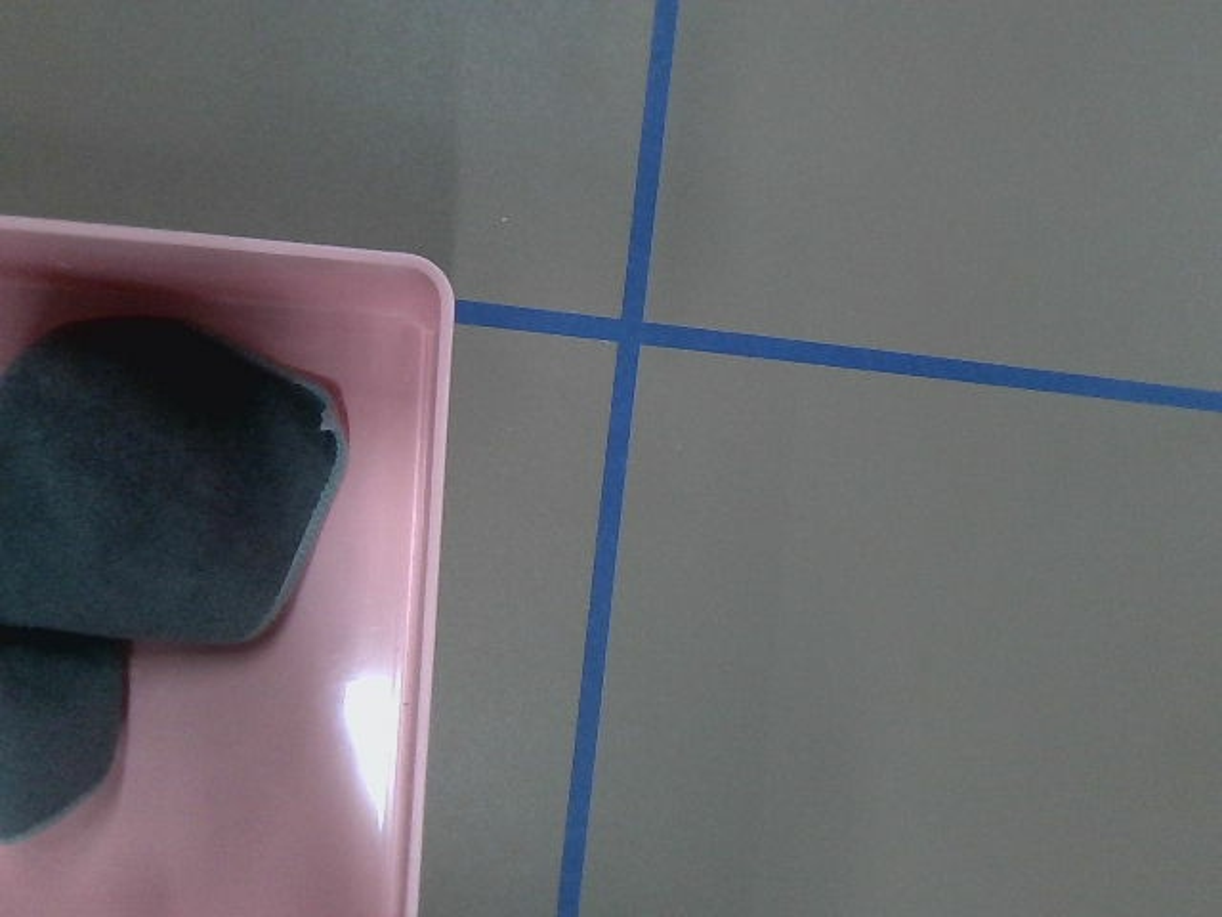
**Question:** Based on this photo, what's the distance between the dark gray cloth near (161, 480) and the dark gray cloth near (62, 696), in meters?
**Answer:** 0.088m

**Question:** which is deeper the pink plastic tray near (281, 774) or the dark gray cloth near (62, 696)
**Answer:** the pink plastic tray

